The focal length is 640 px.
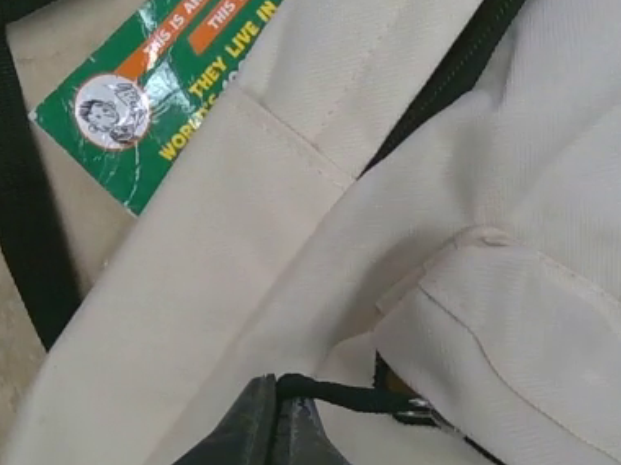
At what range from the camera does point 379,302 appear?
19.4 centimetres

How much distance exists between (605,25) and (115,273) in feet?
0.497

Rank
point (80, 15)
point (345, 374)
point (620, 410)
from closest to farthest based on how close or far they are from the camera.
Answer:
point (620, 410) < point (345, 374) < point (80, 15)

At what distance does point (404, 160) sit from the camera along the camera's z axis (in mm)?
182

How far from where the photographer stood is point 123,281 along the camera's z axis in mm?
184

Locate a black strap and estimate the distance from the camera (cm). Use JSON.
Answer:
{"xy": [10, 152], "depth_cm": 23.6}

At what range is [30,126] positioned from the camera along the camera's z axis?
9.24 inches

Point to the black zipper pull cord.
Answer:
(345,398)

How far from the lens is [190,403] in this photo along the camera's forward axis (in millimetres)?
182

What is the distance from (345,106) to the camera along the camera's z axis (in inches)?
6.96

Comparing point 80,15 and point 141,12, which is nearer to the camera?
point 141,12

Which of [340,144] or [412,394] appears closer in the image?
[340,144]

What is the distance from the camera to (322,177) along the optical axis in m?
0.181

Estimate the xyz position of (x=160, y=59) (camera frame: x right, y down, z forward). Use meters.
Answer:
(-0.045, -0.051, 0.196)

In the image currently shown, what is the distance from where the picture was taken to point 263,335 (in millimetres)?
184

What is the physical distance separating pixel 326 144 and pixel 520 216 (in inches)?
2.38

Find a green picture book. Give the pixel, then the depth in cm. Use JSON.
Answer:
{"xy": [190, 54], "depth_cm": 19.5}

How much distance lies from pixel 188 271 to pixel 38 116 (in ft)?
0.220

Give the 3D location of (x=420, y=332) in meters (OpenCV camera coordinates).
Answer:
(0.034, 0.030, 0.192)
